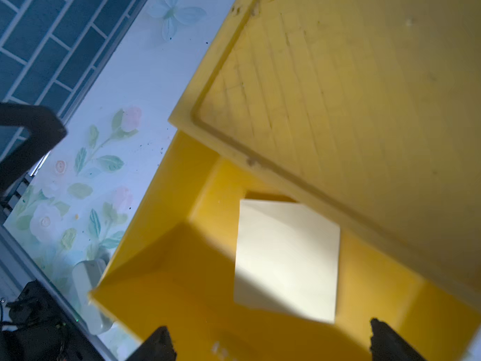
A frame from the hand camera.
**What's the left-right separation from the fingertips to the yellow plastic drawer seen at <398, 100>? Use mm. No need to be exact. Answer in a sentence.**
The side offset from the fingertips to the yellow plastic drawer seen at <398, 100> works out to 63mm to the right.

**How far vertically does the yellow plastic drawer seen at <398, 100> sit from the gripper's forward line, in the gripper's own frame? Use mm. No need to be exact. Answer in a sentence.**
In the end effector frame, the vertical misalignment between the approach axis and the yellow plastic drawer seen at <398, 100> is 77mm up.

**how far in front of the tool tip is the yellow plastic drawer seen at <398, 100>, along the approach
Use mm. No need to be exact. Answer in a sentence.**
Moving straight along its axis, the tool tip reaches the level of the yellow plastic drawer seen at <398, 100> after 59mm.

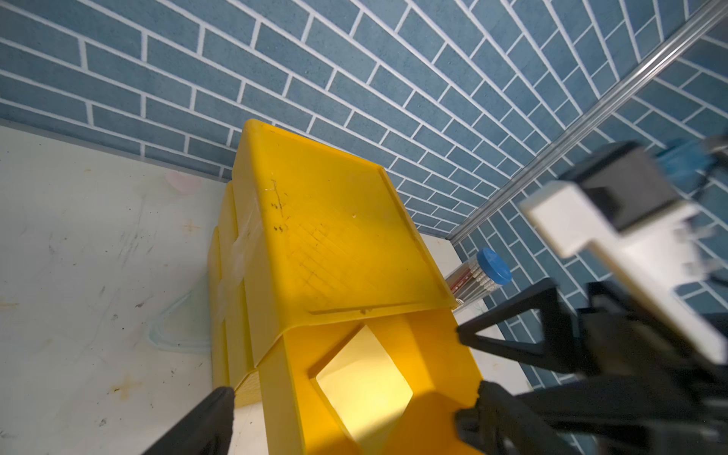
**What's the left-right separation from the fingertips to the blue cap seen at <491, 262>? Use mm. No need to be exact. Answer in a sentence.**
The side offset from the fingertips to the blue cap seen at <491, 262> works out to 230mm to the right.

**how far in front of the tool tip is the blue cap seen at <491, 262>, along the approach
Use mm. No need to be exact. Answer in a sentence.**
Moving straight along its axis, the tool tip reaches the level of the blue cap seen at <491, 262> after 307mm.

